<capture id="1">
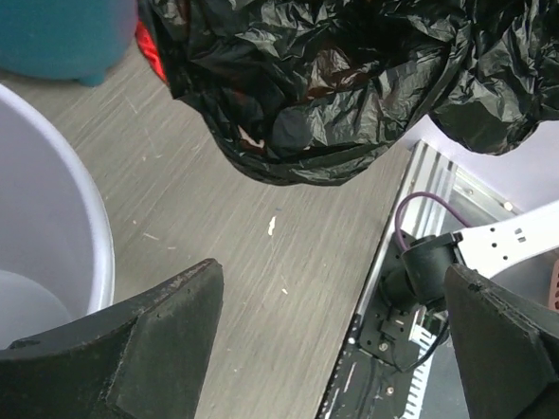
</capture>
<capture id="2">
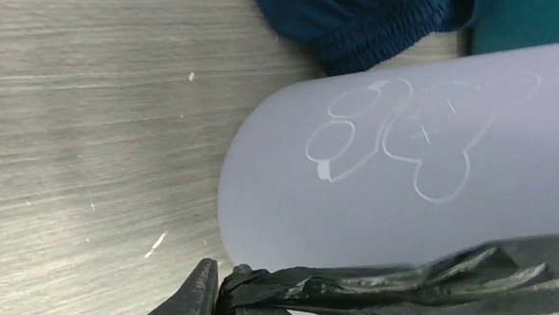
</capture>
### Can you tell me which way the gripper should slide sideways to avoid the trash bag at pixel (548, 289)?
Left.

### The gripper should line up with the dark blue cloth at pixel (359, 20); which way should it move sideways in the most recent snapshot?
Right.

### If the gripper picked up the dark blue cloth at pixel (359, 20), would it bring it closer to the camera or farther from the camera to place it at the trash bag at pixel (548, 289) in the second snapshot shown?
Closer.

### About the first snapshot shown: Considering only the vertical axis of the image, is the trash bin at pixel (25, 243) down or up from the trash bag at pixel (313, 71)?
Down.

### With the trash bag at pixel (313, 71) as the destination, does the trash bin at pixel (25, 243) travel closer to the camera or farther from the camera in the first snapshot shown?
Closer.

